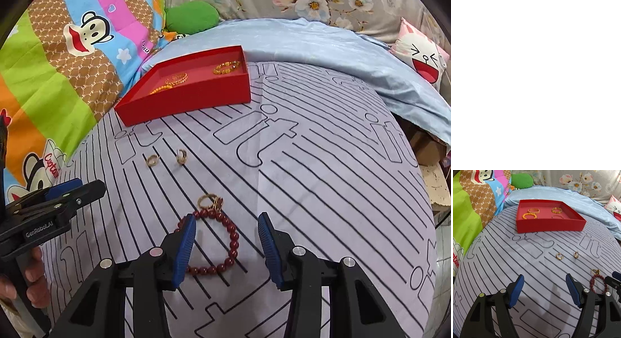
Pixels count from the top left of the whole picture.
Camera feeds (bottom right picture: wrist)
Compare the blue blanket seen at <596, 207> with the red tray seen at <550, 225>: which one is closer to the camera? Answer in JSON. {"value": "red tray"}
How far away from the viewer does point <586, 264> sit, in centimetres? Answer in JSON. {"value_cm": 18}
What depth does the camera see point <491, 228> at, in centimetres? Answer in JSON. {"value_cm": 26}
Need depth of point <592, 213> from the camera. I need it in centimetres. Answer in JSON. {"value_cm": 38}
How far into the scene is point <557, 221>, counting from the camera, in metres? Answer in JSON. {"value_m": 0.22}
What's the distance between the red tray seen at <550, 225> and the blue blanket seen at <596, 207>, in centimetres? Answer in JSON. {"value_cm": 75}
